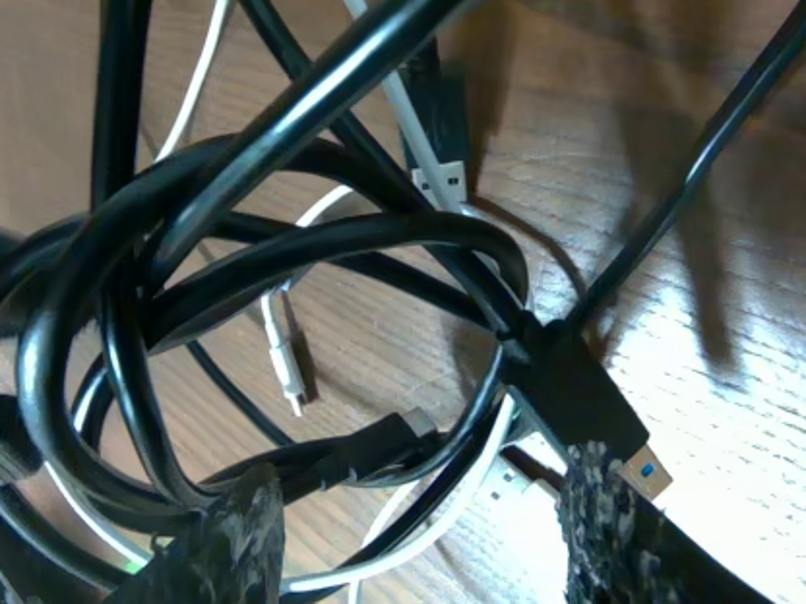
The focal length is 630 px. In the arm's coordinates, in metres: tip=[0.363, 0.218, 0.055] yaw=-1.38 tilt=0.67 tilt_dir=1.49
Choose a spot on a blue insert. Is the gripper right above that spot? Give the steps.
Blue insert: pixel (651, 469)
Going straight down, the gripper lands at: (524, 433)
Gap right in the picture ≈ 0.019 m
Gap up in the picture ≈ -0.012 m
Picture right, in the arm's axes = (cos(yaw), sin(yaw)) = (cos(-1.38), sin(-1.38)) = (0.190, -0.982)
Picture up, in the arm's axes = (-sin(yaw), cos(yaw)) = (0.982, 0.190)
Move = gap right × picture right + gap up × picture up = 0.019 × (0.190, -0.982) + (-0.012) × (0.982, 0.190) = (-0.008, -0.021) m
Target = tip + move = (0.363, 0.218) + (-0.008, -0.021) = (0.355, 0.197) m
Distance to move = √((-0.008)² + (-0.021)²) = 0.022 m
Lined up (within 0.02 m)? 0.022 ≥ 0.02, so no
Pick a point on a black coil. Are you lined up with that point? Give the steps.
Black coil: pixel (181, 241)
Going straight down, the gripper lands at: (524, 433)
Gap right in the picture ≈ -0.023 m
Gap up in the picture ≈ 0.044 m
Picture right, in the arm's axes = (cos(yaw), sin(yaw)) = (cos(-1.38), sin(-1.38)) = (0.190, -0.982)
Picture up, in the arm's axes = (-sin(yaw), cos(yaw)) = (0.982, 0.190)
Move = gap right × picture right + gap up × picture up = -0.023 × (0.190, -0.982) + 0.044 × (0.982, 0.190) = (0.039, 0.031) m
Target = tip + move = (0.363, 0.218) + (0.039, 0.031) = (0.402, 0.249) m
Distance to move = √(0.039² + 0.031²) = 0.050 m
Lined up (within 0.02 m)? 0.050 ≥ 0.02, so no
